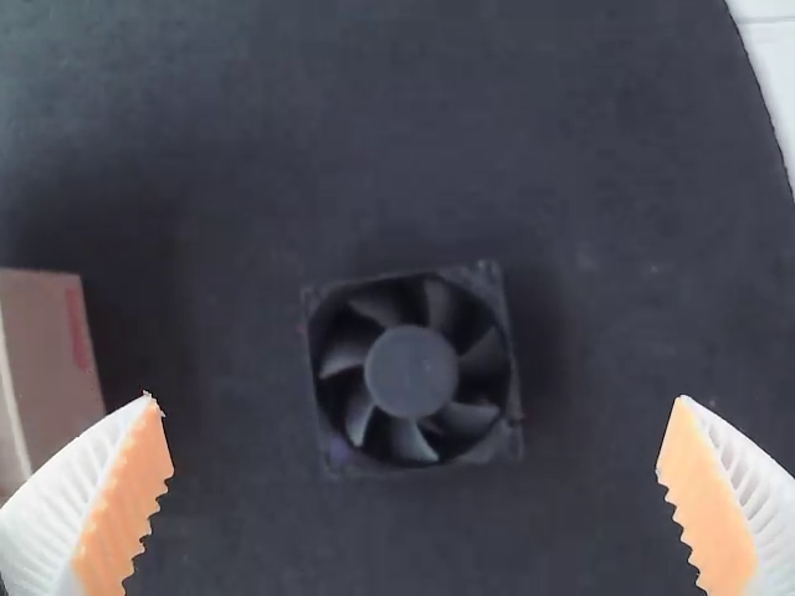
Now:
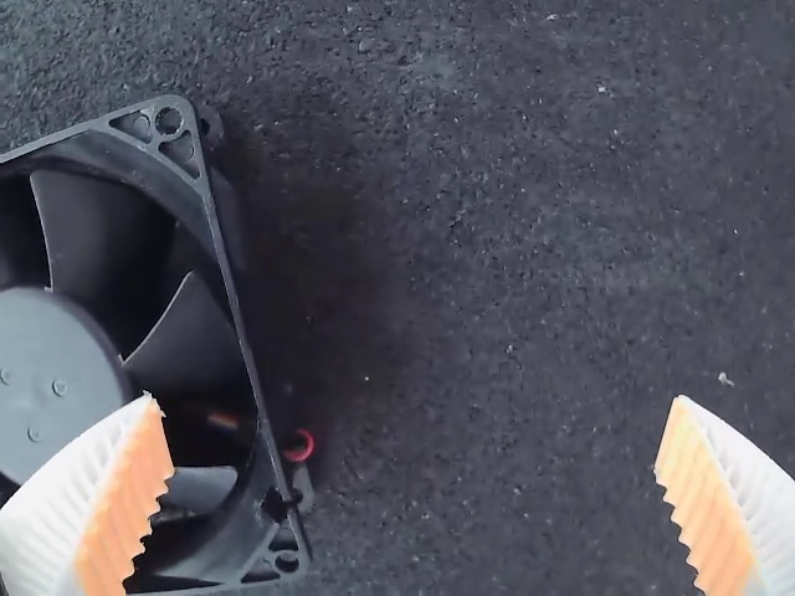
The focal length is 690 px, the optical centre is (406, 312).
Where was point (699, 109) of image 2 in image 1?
[699, 276]
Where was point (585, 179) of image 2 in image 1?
[643, 310]
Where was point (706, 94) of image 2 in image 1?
[702, 269]
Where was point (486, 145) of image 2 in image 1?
[600, 295]
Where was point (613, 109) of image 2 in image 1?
[656, 278]
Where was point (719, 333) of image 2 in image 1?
[708, 385]
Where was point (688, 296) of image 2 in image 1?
[691, 366]
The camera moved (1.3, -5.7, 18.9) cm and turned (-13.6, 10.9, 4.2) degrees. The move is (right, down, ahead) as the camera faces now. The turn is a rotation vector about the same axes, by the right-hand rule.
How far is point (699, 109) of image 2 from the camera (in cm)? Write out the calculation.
In image 1: (699, 276)
Lens distortion: too large to triangulate
Estimated depth ≈ 14.6 cm
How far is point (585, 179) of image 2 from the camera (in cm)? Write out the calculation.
In image 1: (643, 310)
Lens distortion: too large to triangulate
Estimated depth ≈ 14.7 cm
